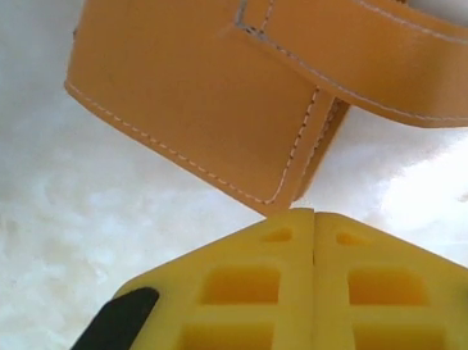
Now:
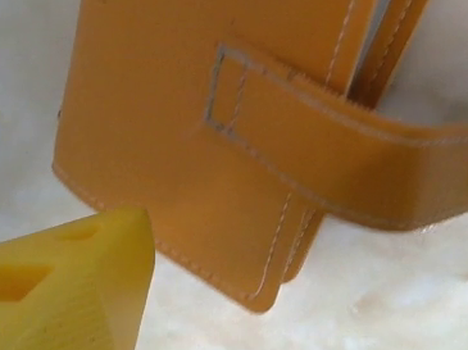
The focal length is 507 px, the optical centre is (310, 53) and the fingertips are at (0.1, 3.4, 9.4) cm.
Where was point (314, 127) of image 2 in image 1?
[348, 21]
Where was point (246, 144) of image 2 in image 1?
[277, 44]
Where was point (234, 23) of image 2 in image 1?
out of view
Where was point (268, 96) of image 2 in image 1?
out of view
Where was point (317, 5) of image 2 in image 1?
out of view
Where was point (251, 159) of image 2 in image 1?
[281, 59]
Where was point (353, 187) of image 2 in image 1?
[381, 79]
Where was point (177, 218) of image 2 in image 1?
[197, 127]
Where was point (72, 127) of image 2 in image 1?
[90, 42]
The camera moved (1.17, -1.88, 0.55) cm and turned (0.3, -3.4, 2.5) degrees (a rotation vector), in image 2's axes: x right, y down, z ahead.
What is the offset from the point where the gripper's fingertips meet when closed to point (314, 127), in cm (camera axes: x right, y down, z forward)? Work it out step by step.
In image 1: (348, 21)
Lens distortion: small
Corrected for the turn = (348, 21) rotated by (-0.3, 3.4, -2.5) degrees = (377, 21)
Shift in y = 21 - 127 = -106 px
Pixels from centre = 21 - 53 = -32 px
Depth = (focal length · move down - pixels from centre · move ahead) / shift = (507 · (-1.88) - (-32) · 0.55) / (-106) = (-953.16 - (-17.6)) / (-106) = -935.56 / (-106) = 8.8 cm
Right of the camera = (x - centre x) · depth / focal length = (314 - 310) · 8.8 / 507 = 0.1 cm
Down from the camera = (y - centre y) · depth / focal length = (127 - 53) · 8.8 / 507 = 1.3 cm
From the fingertips = (right, down, depth) - fingertips = (0.1, 1.3, 8.8) - (0.1, 3.4, 9.4) = (0.0, -2.1, -0.6) cm
Between the fingers? no
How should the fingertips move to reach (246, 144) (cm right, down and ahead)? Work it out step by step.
In image 1: (277, 44)
Lens distortion: small
Corrected for the turn = (277, 44) rotated by (-0.3, 3.4, -2.5) degrees = (307, 47)
Shift in y = 47 - 144 = -97 px
Pixels from centre = 47 - 53 = -6 px
Depth = (focal length · move down - pixels from centre · move ahead) / shift = (507 · (-1.88) - (-6) · 0.55) / (-97) = (-953.16 - (-3.3)) / (-97) = -949.86 / (-97) = 9.8 cm
Right of the camera = (x - centre x) · depth / focal length = (246 - 310) · 9.8 / 507 = -1.2 cm
Down from the camera = (y - centre y) · depth / focal length = (144 - 53) · 9.8 / 507 = 1.8 cm
From the fingertips = (right, down, depth) - fingertips = (-1.2, 1.8, 9.8) - (0.1, 3.4, 9.4) = (-1.3, -1.6, 0.4) cm
Between the fingers? maybe
